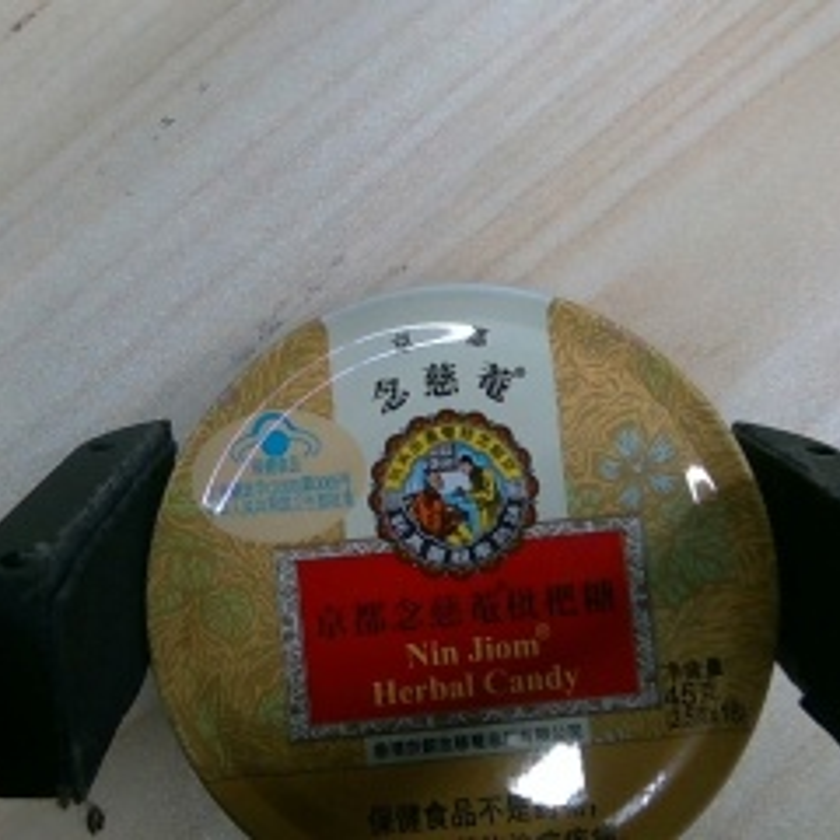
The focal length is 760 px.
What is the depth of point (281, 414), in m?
0.084
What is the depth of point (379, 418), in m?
0.084
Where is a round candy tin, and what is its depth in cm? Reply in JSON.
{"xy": [467, 593], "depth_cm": 8.3}
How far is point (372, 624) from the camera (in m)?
0.083
